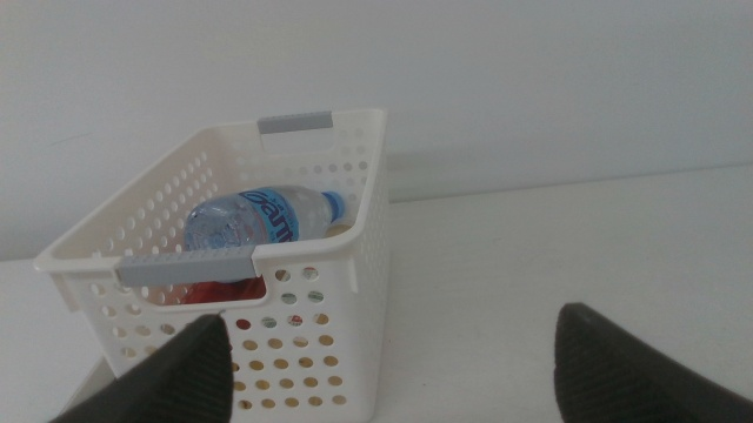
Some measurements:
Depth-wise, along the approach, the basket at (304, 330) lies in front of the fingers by 153 millimetres.
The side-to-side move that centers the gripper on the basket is 44 millimetres left.
